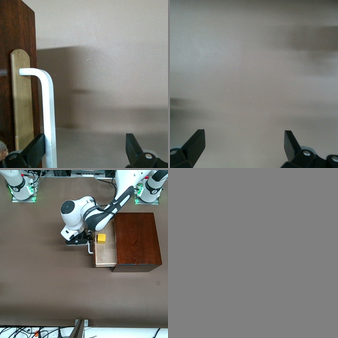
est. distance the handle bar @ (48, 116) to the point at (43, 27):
9 in
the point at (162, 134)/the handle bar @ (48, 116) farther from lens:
the point at (162, 134)
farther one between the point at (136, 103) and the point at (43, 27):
the point at (43, 27)
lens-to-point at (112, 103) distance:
11 in
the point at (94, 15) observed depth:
11 in
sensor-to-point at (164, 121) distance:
10 in
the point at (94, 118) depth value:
11 in
